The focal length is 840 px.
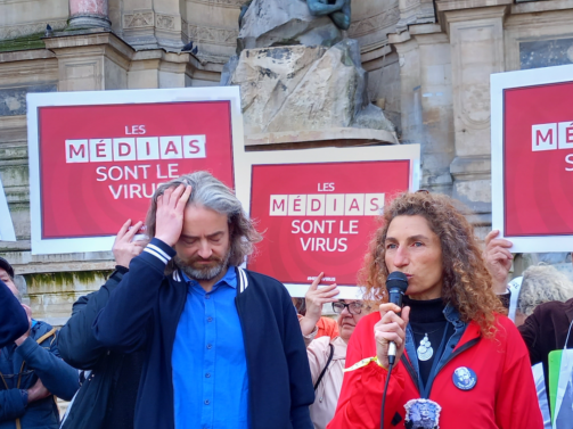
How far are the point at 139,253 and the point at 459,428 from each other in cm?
123

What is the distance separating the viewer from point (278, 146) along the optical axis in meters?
11.8

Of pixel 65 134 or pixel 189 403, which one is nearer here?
pixel 189 403

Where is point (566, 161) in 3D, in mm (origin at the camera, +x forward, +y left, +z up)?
(3548, -1181, 224)

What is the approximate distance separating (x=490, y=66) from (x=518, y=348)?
9509mm

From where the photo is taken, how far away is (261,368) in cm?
288

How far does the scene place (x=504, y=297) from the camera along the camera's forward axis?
420cm

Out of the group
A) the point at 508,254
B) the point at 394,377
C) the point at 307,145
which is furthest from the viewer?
the point at 307,145

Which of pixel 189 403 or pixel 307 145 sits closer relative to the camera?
pixel 189 403

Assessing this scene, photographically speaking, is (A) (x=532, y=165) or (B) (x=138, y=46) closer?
(A) (x=532, y=165)

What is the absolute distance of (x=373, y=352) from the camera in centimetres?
275

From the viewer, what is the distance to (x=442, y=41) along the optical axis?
12439mm

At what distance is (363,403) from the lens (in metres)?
2.59

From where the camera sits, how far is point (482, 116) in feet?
38.3

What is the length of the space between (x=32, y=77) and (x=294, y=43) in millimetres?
4520

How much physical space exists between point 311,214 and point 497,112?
3.35 feet

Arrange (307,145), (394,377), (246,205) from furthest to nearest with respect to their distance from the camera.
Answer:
(307,145)
(246,205)
(394,377)

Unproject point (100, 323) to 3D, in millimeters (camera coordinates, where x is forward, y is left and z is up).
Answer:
(2829, 622, -367)

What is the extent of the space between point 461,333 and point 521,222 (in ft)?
3.25

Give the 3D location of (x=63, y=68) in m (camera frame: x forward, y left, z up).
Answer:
(13.23, 3.44, 2.24)

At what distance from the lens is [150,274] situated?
2800 mm

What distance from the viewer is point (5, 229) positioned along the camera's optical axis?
12.3 feet

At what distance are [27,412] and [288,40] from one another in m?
9.25
